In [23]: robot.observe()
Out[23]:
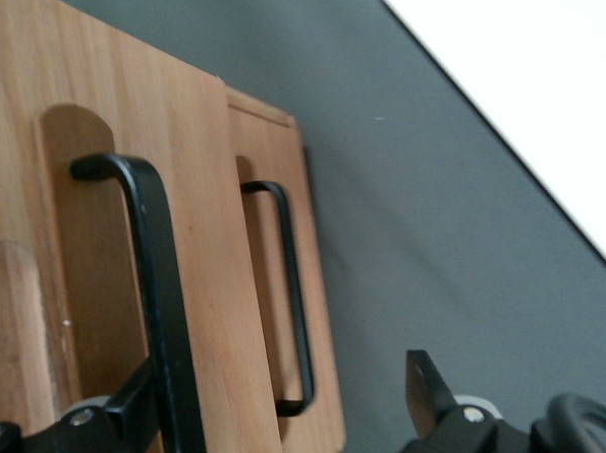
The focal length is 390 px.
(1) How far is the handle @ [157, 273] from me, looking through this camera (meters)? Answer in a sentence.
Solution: The range from the camera to the handle @ [157, 273] is 0.12 m.
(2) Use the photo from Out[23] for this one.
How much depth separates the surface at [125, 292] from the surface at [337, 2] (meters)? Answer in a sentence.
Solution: The front-to-back separation from the surface at [125, 292] back to the surface at [337, 2] is 0.23 m.
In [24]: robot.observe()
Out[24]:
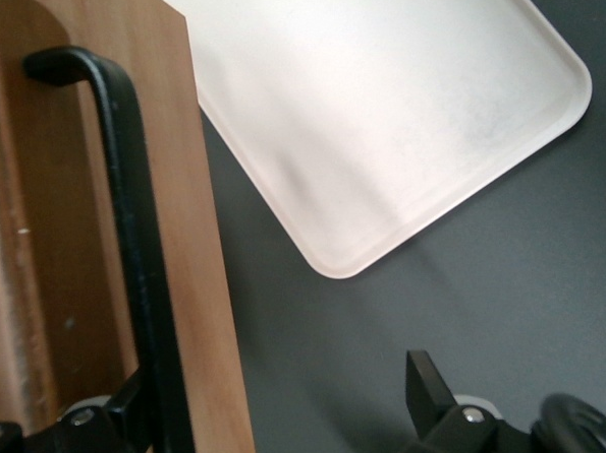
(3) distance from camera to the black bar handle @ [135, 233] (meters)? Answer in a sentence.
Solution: The black bar handle @ [135, 233] appears at a camera distance of 0.12 m.
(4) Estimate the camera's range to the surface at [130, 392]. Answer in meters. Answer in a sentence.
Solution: The surface at [130, 392] lies at roughly 0.11 m from the camera.
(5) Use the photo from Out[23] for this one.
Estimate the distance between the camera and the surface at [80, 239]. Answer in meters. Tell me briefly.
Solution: The camera depth at the surface at [80, 239] is 0.14 m.
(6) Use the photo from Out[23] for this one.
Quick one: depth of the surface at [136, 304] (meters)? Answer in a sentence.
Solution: The photo places the surface at [136, 304] at a depth of 0.16 m.
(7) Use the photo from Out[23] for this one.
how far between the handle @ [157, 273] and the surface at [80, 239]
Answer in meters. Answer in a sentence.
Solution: The distance separating the handle @ [157, 273] and the surface at [80, 239] is roughly 0.04 m.
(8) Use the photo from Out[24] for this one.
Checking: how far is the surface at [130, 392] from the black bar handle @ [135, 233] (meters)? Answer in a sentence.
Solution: The black bar handle @ [135, 233] lies at a distance from the surface at [130, 392] of about 0.05 m.
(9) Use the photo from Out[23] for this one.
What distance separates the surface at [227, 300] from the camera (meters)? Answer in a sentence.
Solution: Measured from the camera, the surface at [227, 300] is 0.21 m away.
